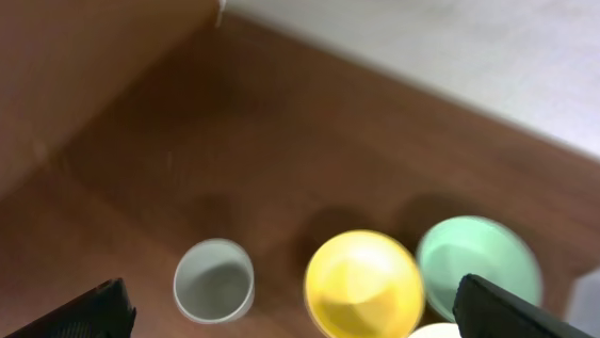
What distance is the spot at pixel 35,293 from the camera at? Give it in metres. 0.407
Please report the distance between the lens and the spot at pixel 143,131. Give it in metres. 0.525
So how far away from us is the spot at pixel 212,0 in this picture? Give it in metres. 0.648
The spot at pixel 388,174 — depth? Give it in metres. 0.473
